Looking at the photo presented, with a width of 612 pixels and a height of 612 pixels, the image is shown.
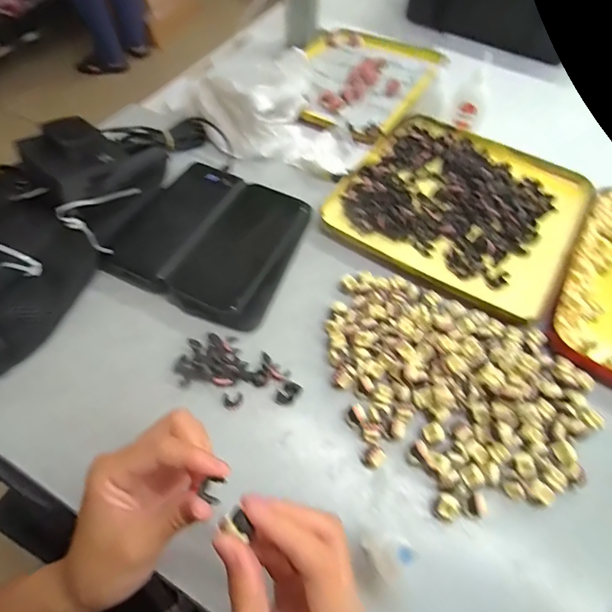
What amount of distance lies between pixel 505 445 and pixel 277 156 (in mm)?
393

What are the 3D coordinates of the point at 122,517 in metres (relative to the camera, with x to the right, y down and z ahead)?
(-0.102, 0.118, 0.223)

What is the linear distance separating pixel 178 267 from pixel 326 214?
0.163m

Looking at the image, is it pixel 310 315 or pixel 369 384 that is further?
pixel 310 315

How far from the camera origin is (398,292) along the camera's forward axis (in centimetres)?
37.9

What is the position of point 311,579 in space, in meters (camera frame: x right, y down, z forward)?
(0.002, 0.125, 0.184)

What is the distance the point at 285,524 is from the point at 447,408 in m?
0.171

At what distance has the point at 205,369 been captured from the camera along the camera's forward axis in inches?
13.04

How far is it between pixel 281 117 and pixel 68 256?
0.978 feet

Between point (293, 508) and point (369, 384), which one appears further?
point (369, 384)

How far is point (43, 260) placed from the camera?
348 mm

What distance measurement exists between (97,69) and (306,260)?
219.5 centimetres

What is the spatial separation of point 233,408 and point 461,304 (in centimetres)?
22.7

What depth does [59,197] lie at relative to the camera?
0.375 m

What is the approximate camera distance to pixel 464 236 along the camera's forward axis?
425 millimetres

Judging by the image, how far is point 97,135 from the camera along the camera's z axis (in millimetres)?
394

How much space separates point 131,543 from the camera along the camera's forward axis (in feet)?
0.719

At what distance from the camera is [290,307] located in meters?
0.389

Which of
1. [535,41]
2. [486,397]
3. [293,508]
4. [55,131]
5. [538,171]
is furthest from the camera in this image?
[535,41]

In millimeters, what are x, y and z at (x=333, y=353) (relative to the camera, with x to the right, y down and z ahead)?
(23, 41, 340)

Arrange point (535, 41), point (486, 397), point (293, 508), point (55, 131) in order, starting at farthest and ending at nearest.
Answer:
point (535, 41) → point (55, 131) → point (486, 397) → point (293, 508)

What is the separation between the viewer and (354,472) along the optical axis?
0.993 ft

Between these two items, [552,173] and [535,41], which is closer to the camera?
[552,173]
